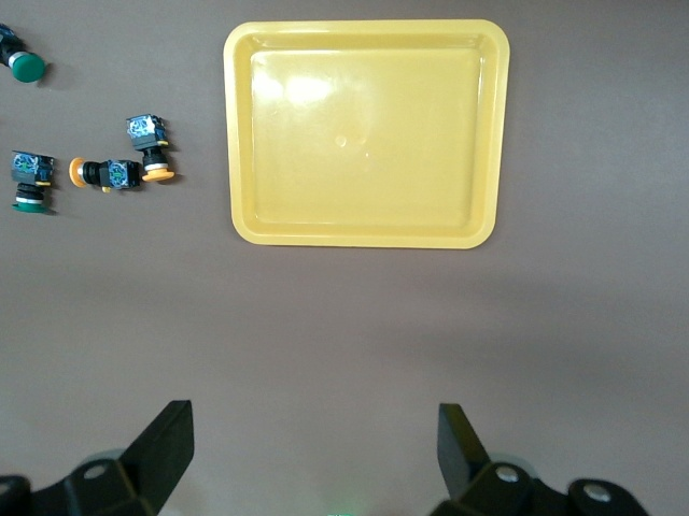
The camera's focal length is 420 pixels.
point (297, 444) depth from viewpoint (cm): 62.9
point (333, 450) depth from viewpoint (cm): 62.6
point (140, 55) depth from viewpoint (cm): 52.9
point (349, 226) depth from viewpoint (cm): 55.6
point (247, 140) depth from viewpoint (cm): 53.3
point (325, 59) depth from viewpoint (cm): 51.3
